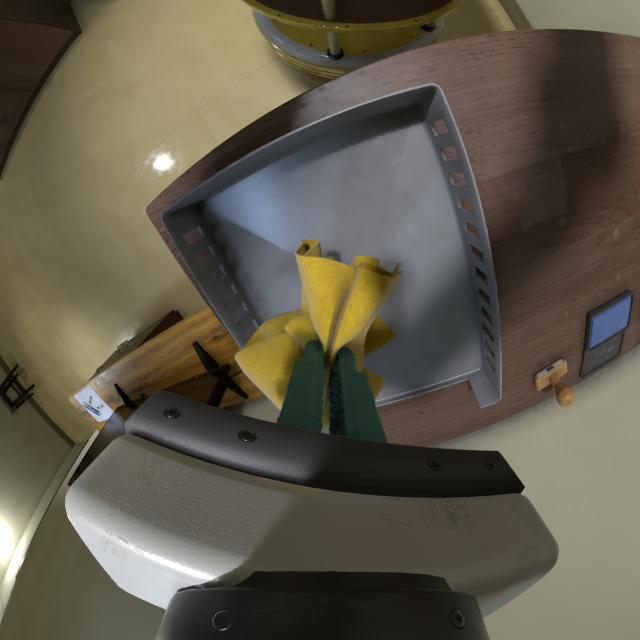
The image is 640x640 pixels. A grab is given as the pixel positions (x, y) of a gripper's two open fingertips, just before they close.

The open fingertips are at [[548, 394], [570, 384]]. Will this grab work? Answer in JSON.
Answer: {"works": true}

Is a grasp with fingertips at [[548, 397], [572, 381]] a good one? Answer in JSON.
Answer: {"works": true}

